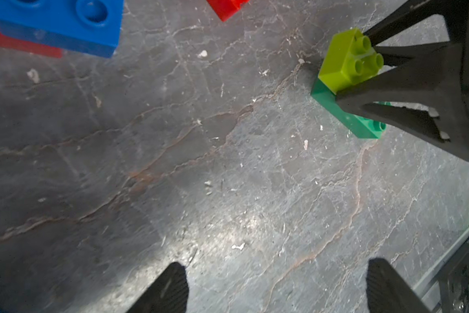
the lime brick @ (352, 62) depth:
16.3 cm
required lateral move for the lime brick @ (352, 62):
right
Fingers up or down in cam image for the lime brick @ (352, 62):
up
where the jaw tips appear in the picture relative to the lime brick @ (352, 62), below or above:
below
